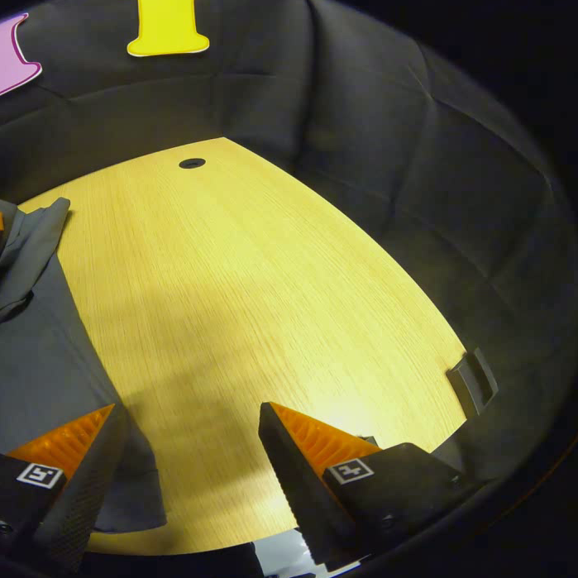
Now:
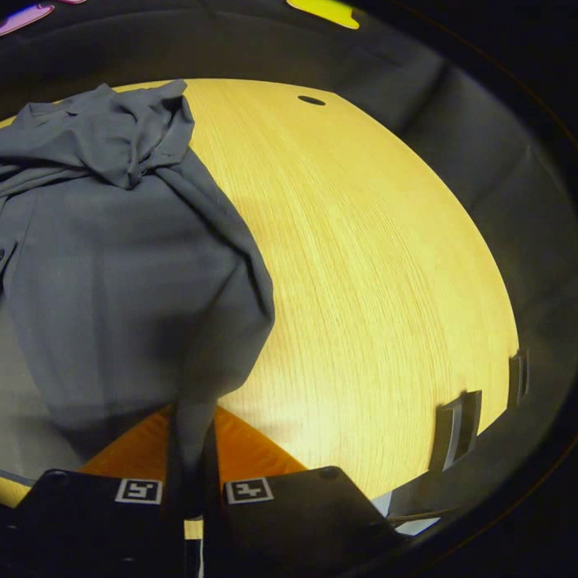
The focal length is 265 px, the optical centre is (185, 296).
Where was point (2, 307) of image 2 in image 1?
out of view
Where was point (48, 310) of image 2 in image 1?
[2, 425]
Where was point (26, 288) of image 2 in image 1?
out of view
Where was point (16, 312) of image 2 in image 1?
out of view
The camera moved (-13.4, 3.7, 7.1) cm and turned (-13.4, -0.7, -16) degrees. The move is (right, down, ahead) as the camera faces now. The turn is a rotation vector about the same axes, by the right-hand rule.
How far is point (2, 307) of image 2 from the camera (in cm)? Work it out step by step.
Same point in image 1: out of view, so can't triangulate
Depth ≈ 16.5 cm
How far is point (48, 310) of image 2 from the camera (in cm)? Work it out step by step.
Same point in image 1: (2, 425)
Lens distortion: too large to triangulate
Depth ≈ 16.1 cm
